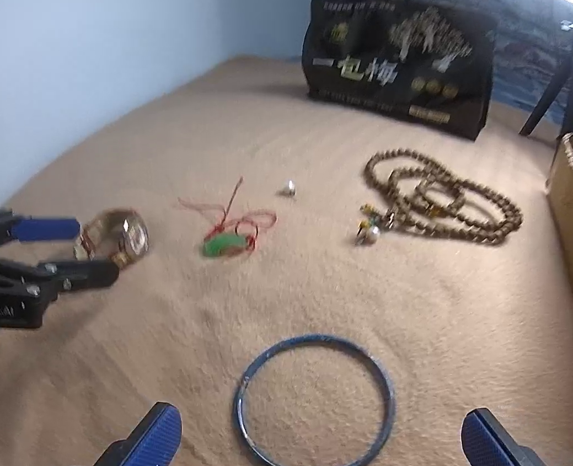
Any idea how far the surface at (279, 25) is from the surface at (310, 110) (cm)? Estimated: 50.0 cm.
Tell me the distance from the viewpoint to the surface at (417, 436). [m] Looks like 0.116 m.
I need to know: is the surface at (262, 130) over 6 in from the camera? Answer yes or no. Yes.
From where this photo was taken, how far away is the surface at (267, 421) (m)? I'd estimate 0.130 m.
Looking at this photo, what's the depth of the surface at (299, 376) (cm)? About 14.5 cm.
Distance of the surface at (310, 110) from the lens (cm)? That's 40.6 cm.
